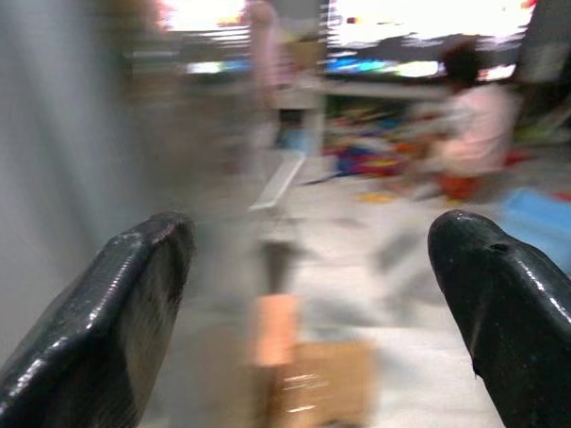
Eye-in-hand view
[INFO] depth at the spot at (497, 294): 71 mm.
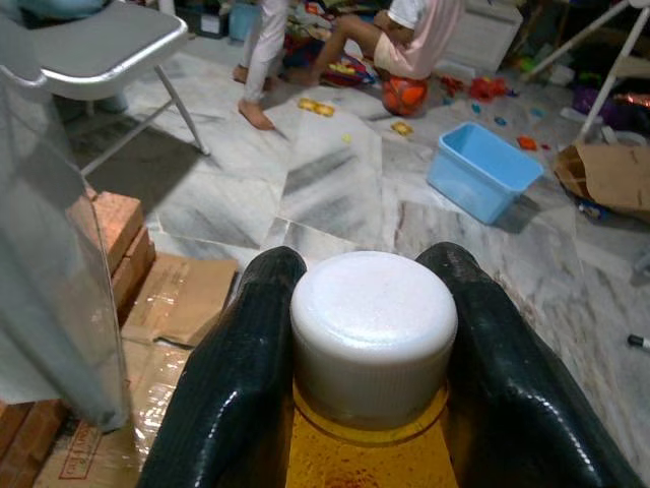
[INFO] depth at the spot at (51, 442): 706 mm.
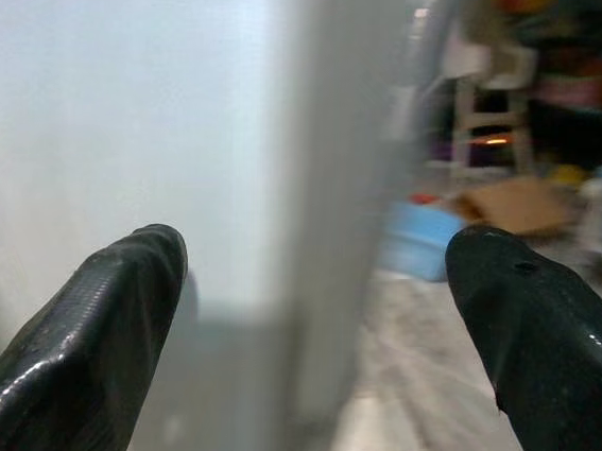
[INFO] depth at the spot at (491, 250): 88 mm.
